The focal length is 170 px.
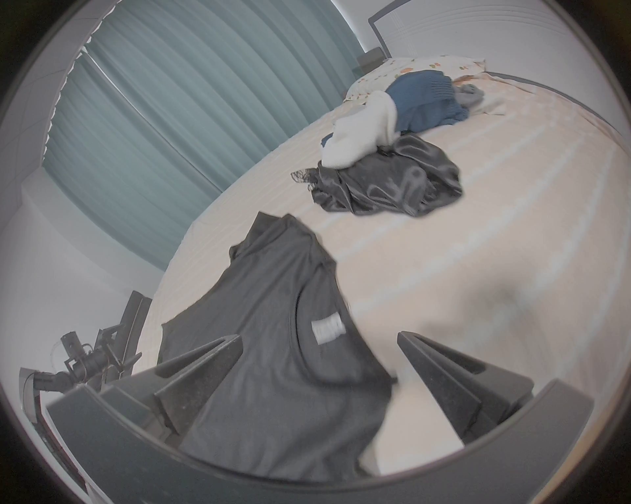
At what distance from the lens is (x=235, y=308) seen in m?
0.272

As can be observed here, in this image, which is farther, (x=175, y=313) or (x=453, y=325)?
(x=175, y=313)

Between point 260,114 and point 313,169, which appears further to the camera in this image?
point 260,114

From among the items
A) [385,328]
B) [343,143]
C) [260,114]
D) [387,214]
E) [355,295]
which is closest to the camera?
[385,328]

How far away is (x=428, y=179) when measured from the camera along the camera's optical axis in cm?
18.9

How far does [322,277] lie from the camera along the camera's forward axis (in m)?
0.213

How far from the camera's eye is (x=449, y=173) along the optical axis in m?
0.164

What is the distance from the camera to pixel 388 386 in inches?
4.42

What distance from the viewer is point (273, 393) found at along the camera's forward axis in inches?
6.21

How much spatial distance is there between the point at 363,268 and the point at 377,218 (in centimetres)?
7.6

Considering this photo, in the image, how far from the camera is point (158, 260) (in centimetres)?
180.6

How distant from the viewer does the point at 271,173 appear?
2.136 ft

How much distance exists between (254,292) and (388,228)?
22.4cm

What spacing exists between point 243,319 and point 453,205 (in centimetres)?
33.5

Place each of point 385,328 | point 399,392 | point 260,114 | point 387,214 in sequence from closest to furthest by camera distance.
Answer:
point 399,392 → point 385,328 → point 387,214 → point 260,114

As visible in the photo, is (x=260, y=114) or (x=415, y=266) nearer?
(x=415, y=266)

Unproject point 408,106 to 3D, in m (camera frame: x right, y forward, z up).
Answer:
(0.165, 0.218, 0.255)

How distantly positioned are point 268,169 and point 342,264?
26.78 inches

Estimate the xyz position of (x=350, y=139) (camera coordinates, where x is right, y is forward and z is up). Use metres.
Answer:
(0.058, 0.243, 0.182)

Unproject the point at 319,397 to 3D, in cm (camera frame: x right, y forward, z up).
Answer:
(0.4, 13.4, -14.1)

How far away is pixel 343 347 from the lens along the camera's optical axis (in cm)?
15.4

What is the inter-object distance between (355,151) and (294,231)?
16.4 cm

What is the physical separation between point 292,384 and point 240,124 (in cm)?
157.6
